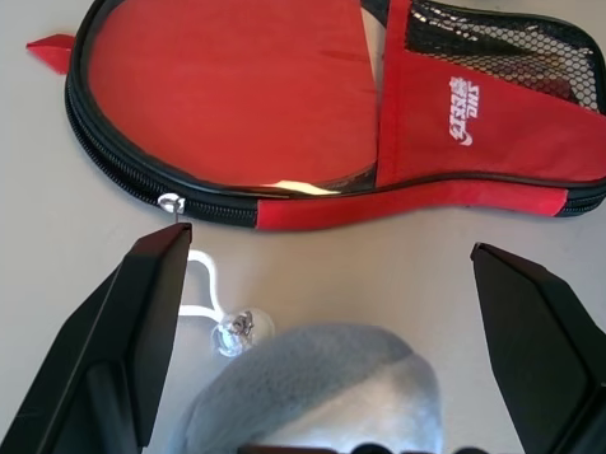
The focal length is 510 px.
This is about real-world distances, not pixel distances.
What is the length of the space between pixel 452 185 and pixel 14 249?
197 millimetres

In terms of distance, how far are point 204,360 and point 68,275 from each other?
0.067 metres

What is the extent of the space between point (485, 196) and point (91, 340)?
20.8 cm

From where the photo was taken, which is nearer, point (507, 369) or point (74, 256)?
point (507, 369)

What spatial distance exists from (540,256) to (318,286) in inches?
4.49

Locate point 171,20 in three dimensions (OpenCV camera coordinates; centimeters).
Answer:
(-7.0, -11.0, 26.5)

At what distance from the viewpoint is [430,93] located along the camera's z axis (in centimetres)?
25.3

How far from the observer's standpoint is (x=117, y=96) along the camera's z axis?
0.238 m

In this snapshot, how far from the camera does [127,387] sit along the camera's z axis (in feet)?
0.262

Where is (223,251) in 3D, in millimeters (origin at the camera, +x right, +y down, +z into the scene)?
(-35, 11, 224)

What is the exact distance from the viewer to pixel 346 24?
0.281 meters

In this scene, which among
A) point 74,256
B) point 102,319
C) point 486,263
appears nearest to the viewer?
point 102,319

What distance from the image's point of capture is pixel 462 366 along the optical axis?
8.62 inches

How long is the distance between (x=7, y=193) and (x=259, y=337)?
0.129 metres

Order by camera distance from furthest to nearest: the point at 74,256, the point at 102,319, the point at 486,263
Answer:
the point at 74,256 > the point at 486,263 > the point at 102,319

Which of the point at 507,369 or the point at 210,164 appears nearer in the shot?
the point at 507,369

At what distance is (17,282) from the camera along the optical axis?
0.202 metres

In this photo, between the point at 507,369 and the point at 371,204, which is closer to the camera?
the point at 507,369

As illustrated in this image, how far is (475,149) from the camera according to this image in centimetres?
24.4

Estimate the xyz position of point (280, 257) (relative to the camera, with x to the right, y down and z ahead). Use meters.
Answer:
(-0.010, 0.014, 0.227)

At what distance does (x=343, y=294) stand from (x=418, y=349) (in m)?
0.040

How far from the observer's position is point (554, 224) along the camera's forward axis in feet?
0.855

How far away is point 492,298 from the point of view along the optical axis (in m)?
0.116
